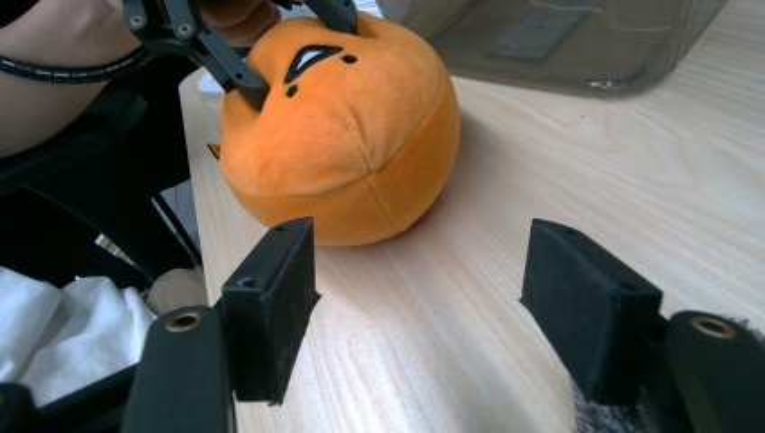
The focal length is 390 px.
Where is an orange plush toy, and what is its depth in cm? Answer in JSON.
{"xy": [338, 157], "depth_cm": 15.1}
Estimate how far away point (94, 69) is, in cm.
29.0
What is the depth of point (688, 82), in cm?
20.7
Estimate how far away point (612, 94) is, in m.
0.219
